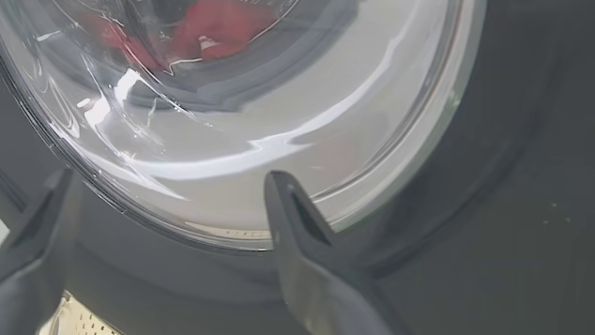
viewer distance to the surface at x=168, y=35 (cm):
42
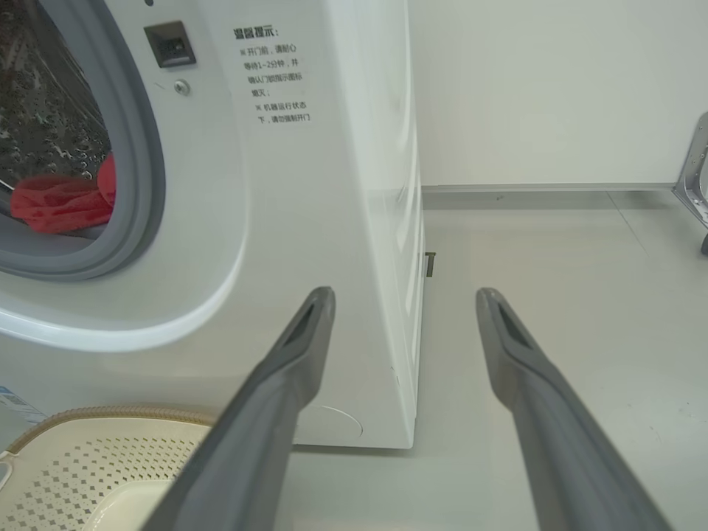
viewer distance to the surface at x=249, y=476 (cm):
6
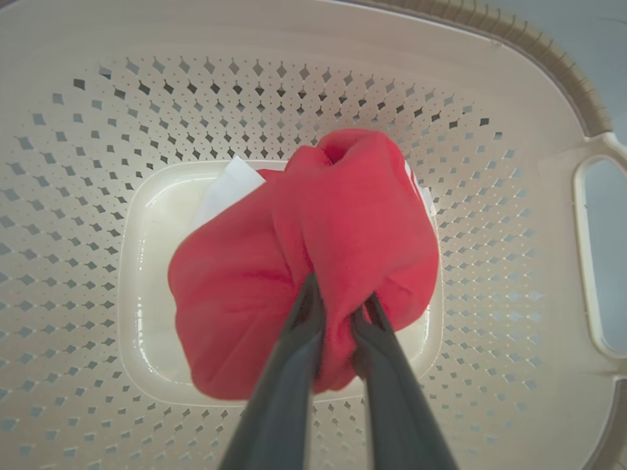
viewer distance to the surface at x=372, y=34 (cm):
18
